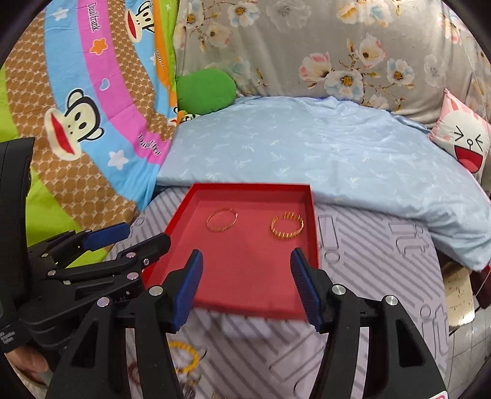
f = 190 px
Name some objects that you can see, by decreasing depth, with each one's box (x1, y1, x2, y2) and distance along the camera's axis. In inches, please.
green cushion: [176, 68, 236, 115], 33.1 in
light blue blanket: [157, 97, 491, 270], 17.9 in
gold bracelet: [270, 212, 304, 239], 14.0 in
red tray: [143, 183, 319, 320], 11.1 in
gold bracelet: [168, 341, 200, 374], 6.9 in

